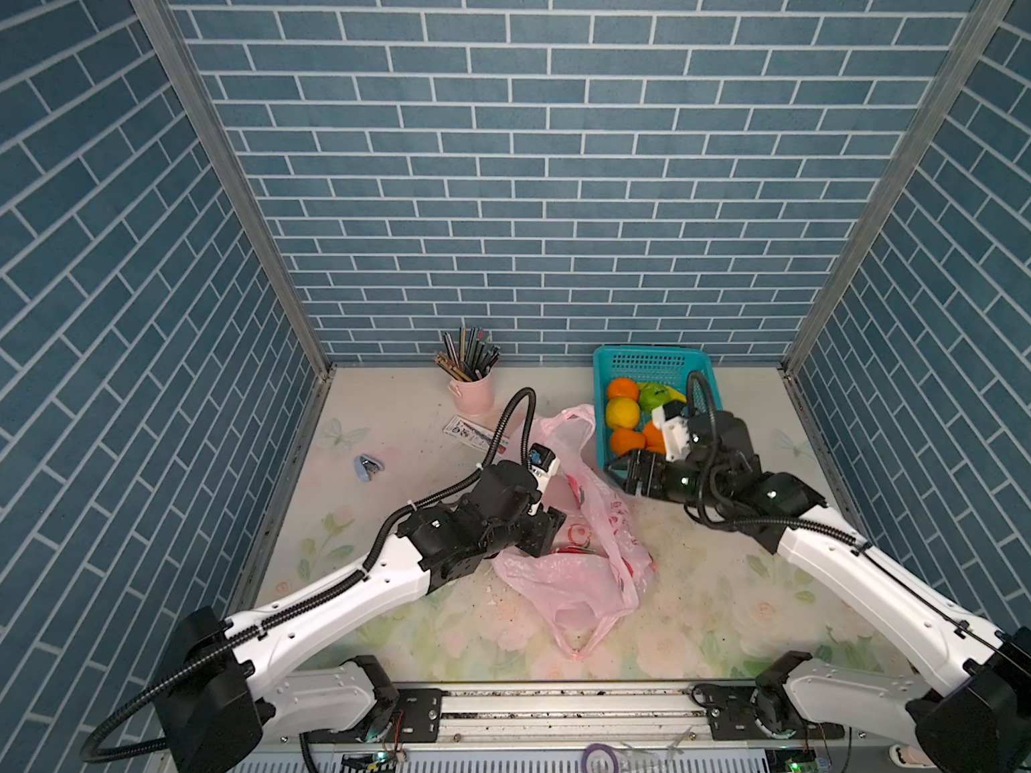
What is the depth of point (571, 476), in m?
0.874
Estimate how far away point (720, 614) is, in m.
0.858
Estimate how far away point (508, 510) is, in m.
0.586
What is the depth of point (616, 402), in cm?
107.8
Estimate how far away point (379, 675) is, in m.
0.672
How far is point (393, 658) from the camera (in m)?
0.810
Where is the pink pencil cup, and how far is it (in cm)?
(466, 394), 106.4 cm
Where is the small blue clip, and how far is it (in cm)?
(365, 466), 101.8 cm
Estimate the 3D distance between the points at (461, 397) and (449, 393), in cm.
3.4
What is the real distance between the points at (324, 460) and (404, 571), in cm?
64.4
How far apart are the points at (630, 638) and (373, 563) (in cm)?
51.9
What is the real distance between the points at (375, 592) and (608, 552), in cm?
43.5
